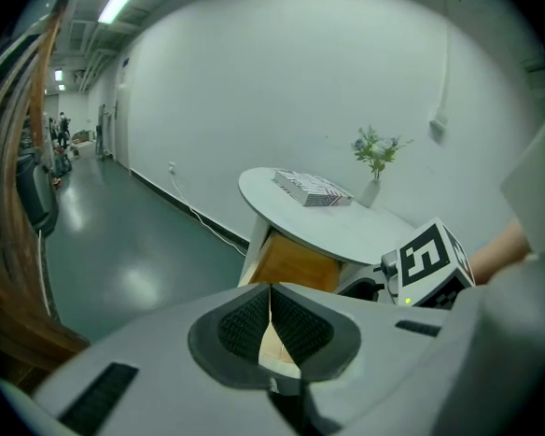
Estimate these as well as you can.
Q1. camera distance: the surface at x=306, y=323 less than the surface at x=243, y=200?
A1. Yes.

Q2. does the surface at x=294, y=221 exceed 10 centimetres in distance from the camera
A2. Yes.

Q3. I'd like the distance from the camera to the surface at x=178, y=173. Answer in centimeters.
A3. 110.5

